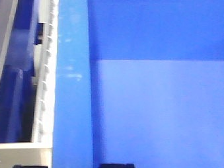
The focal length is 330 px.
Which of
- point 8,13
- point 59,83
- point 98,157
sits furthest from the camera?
point 8,13

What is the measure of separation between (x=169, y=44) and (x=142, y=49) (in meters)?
0.026

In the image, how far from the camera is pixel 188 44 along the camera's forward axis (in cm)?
33.0

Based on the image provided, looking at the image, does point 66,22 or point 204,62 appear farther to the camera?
point 204,62

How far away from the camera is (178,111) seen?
335 millimetres

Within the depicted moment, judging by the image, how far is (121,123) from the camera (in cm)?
31.9

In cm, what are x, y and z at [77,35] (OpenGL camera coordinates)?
(-1.6, 2.2, -15.2)

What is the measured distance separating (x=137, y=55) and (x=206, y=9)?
7.7cm

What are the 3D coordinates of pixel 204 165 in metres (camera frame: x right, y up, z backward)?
(0.082, -0.074, -0.308)

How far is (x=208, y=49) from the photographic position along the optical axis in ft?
1.108

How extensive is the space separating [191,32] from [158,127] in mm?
95

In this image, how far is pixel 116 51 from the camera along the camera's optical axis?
0.341m

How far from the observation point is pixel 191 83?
348mm

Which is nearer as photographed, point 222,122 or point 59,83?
point 59,83

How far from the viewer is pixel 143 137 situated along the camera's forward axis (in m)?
0.313

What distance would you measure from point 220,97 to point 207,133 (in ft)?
0.139

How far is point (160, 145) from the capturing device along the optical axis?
0.311m

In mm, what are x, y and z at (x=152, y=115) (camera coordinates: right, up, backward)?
(40, -31, -329)

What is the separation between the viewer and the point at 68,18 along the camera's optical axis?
0.163 metres

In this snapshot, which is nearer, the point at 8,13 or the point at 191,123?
the point at 191,123

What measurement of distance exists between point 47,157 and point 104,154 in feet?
0.265

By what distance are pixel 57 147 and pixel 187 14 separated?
226 mm

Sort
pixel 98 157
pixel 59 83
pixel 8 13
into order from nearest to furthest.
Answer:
pixel 59 83 → pixel 98 157 → pixel 8 13
